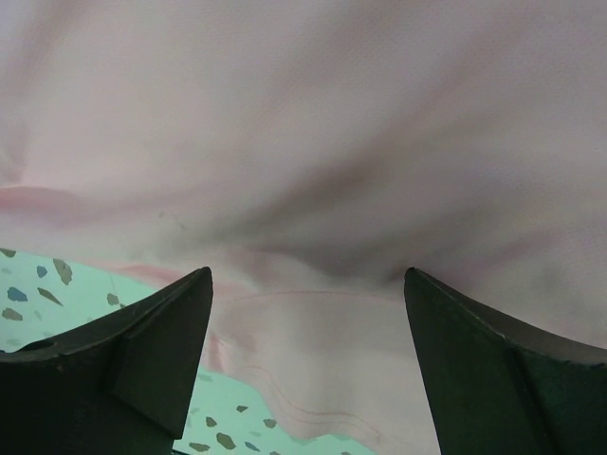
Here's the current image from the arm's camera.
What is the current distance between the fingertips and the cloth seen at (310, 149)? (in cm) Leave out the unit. 5.0
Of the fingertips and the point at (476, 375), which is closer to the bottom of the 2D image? the point at (476, 375)
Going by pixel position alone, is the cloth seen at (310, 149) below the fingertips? no
